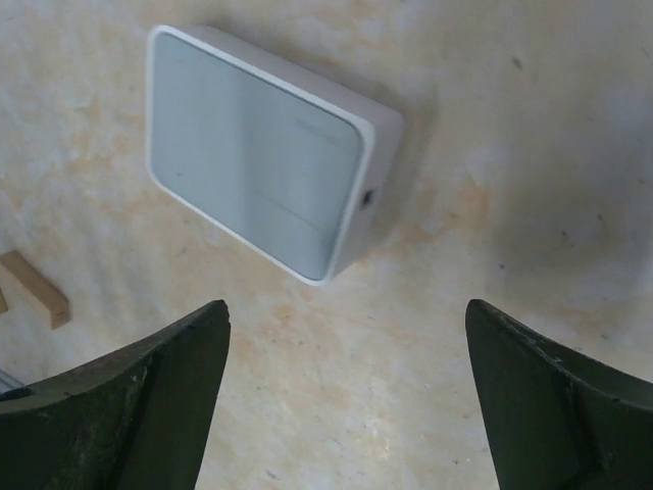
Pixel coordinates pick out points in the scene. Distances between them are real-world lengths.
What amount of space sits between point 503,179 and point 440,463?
0.449ft

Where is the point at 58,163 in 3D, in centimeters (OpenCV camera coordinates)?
(-17.0, -5.2, 29.3)

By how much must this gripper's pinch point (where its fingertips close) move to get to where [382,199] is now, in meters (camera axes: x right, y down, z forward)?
(0.014, -0.039, 0.018)

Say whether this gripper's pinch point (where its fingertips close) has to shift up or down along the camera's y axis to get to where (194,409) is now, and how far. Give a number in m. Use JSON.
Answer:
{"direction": "down", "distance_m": 0.021}

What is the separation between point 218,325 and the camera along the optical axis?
13.7cm

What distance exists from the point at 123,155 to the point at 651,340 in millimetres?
256

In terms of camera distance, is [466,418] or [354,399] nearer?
[466,418]

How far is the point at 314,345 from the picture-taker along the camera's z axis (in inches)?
8.57

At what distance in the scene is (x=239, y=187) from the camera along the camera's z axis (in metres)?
0.175

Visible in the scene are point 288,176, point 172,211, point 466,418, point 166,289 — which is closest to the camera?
point 288,176

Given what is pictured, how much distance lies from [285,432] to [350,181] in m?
0.178

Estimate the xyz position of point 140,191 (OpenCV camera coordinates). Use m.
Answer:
(-0.103, -0.030, 0.253)

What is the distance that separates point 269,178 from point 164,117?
57 mm

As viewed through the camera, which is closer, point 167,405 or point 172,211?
point 167,405

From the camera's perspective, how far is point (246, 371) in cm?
25.9

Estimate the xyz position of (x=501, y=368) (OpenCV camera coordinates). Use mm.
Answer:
(45, 32, 110)

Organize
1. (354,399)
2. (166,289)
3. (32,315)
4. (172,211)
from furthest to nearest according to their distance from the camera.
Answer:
1. (32,315)
2. (166,289)
3. (172,211)
4. (354,399)

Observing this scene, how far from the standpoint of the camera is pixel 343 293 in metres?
0.194

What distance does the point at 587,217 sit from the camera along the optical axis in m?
0.127

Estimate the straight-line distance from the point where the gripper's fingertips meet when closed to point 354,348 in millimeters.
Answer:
61

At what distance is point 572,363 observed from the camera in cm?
8.8

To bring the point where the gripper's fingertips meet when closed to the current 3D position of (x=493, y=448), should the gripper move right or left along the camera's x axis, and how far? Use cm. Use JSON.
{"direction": "right", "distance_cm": 3.8}

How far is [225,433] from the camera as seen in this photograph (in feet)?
0.987

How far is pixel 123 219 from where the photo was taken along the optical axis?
273 millimetres

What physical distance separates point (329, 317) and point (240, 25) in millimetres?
128

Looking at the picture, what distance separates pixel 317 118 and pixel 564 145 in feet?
0.248

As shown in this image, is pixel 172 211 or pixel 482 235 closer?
pixel 482 235
